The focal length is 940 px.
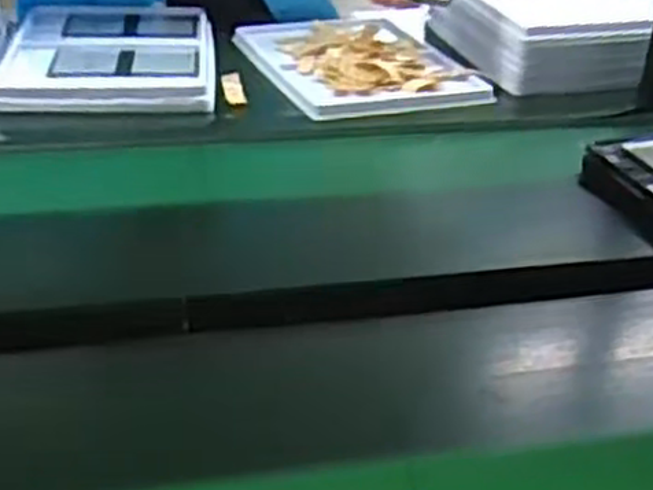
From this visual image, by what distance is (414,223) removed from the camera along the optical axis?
137.4cm

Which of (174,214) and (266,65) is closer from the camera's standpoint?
(266,65)

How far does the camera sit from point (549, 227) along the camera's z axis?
133.4 centimetres

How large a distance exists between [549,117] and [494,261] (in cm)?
26.0

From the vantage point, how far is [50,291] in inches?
50.86

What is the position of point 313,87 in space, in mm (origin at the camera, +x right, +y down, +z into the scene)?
(-15, -192, 1164)

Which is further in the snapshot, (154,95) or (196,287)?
(196,287)

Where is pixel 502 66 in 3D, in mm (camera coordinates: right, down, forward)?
(223, -225, 1197)

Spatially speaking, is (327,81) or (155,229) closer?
(327,81)

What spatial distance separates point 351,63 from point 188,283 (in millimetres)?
409

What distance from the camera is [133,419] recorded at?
54.24 inches

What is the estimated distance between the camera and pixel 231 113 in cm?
114.6

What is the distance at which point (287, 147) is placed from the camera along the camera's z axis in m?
1.333

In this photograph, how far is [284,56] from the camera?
122.2 centimetres

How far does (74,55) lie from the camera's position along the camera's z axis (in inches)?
46.90

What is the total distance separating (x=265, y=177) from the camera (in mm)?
1333

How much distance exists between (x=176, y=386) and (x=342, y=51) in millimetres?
547

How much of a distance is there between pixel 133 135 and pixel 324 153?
1.010ft

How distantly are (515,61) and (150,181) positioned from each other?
0.497 metres

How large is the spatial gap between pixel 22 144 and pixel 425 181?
0.544 meters

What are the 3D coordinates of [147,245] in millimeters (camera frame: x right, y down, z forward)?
(-252, 1, 1345)
